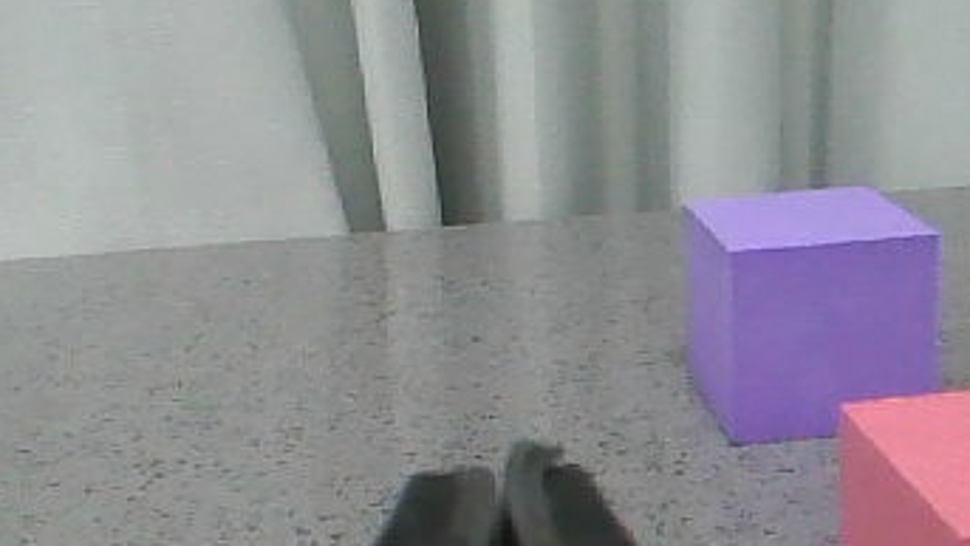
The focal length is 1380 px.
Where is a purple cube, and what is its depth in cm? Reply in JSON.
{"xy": [813, 284], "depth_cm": 39.5}
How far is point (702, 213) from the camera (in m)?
0.435
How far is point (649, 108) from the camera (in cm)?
69.7
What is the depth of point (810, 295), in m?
0.396
